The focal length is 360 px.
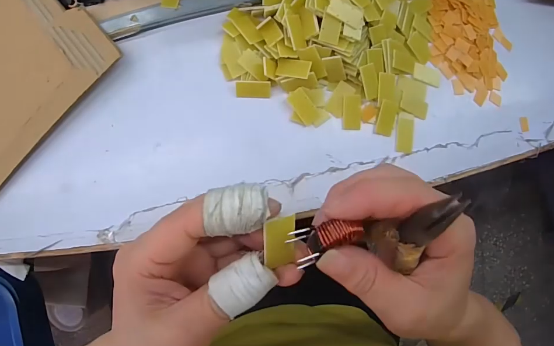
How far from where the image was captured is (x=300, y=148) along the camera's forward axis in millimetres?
292

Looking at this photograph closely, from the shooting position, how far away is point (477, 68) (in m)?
0.294

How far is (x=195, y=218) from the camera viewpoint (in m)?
0.150

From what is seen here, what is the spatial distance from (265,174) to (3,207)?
257 millimetres

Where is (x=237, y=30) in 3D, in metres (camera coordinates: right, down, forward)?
(-0.030, -0.120, 0.284)

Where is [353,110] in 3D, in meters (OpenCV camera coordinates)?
(0.065, -0.051, 0.292)

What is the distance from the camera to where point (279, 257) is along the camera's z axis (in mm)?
165

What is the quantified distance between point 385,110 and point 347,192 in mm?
163

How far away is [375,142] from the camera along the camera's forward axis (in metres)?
0.295

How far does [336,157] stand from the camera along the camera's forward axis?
29.4 cm

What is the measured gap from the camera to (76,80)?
0.267m

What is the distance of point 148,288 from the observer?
153 mm

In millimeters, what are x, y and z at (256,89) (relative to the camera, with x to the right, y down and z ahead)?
(-16, -67, 285)

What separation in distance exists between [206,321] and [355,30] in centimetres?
22.9

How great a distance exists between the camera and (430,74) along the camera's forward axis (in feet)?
0.974
